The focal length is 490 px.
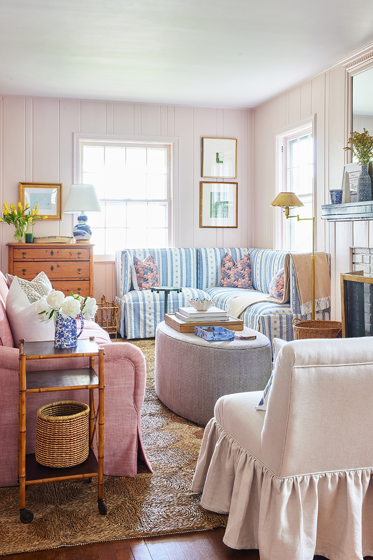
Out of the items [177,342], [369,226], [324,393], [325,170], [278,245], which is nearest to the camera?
[324,393]

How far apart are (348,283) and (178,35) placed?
2400mm

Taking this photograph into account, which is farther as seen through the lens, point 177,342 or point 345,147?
point 345,147

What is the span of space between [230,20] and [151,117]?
2.71 m

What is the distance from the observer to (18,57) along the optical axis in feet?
14.8

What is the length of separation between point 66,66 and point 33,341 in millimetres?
3459

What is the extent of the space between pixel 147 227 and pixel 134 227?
163 mm

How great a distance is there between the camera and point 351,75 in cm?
442

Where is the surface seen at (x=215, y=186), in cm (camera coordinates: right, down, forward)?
(39, -125, 655)

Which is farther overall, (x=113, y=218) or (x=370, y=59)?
(x=113, y=218)

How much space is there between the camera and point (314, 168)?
5086 mm

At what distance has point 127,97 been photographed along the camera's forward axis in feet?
19.4

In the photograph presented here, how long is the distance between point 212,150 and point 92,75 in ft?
6.60

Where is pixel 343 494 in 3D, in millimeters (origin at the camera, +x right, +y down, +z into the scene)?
(516, 705, 1602)

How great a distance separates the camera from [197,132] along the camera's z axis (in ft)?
21.1

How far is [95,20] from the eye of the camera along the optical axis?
145 inches

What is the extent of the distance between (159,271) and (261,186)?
179 cm

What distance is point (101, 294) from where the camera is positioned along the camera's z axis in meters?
6.25

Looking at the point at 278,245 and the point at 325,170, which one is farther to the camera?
the point at 278,245

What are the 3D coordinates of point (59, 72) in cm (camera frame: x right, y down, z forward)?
(-129, -211, 496)

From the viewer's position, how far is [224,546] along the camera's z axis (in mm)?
1797

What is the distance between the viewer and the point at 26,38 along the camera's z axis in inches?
160

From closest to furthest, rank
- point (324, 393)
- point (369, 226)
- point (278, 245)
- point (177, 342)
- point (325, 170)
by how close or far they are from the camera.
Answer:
1. point (324, 393)
2. point (177, 342)
3. point (369, 226)
4. point (325, 170)
5. point (278, 245)
